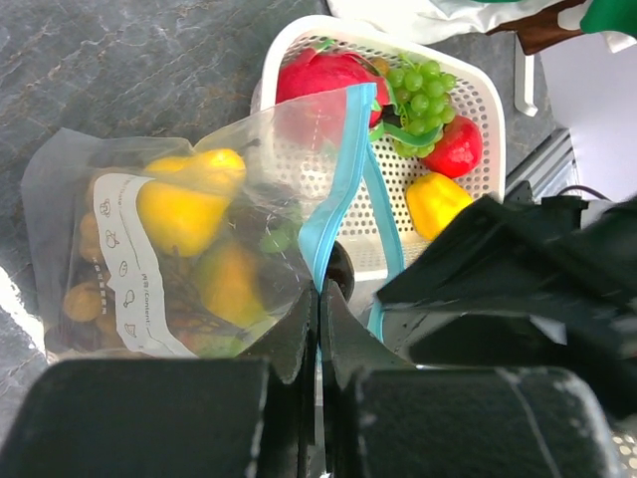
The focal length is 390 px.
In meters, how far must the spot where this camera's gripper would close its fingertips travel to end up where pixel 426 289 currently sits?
0.077

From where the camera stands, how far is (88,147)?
0.312m

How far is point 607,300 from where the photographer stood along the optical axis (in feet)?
0.485

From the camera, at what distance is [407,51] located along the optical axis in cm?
40.0

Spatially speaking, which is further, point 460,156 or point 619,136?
point 619,136

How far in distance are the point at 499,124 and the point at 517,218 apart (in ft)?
1.212

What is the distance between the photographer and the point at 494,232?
0.197 m

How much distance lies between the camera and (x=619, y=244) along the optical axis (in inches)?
6.99

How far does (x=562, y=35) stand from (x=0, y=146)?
63.0 centimetres

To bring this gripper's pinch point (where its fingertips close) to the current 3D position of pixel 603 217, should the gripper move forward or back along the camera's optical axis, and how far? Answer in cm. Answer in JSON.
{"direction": "forward", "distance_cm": 4.9}

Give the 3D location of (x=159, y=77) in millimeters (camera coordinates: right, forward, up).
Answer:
(-147, 345, 145)

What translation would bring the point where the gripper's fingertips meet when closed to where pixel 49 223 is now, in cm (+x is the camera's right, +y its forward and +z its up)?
(-21.1, 14.9, 3.2)

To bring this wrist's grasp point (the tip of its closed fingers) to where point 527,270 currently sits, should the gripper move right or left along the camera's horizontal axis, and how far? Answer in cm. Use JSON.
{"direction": "right", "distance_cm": 9.5}

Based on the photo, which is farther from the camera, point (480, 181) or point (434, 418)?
point (480, 181)

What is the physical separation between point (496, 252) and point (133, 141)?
0.299m

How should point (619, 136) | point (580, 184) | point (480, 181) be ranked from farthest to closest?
point (580, 184) > point (619, 136) > point (480, 181)

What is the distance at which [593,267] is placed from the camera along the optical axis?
0.163m

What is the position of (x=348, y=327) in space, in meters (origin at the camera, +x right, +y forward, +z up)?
(0.006, 0.101, -0.022)

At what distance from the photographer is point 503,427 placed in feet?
0.100

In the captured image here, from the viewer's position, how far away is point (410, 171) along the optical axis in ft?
1.740

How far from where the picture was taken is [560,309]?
159mm

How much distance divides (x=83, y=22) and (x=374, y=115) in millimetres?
253

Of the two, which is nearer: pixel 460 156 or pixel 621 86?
pixel 460 156

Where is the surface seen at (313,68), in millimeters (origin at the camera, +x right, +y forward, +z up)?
(-10, 343, 152)

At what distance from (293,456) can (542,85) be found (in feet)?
2.871

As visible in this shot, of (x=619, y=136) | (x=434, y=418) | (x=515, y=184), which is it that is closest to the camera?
(x=434, y=418)
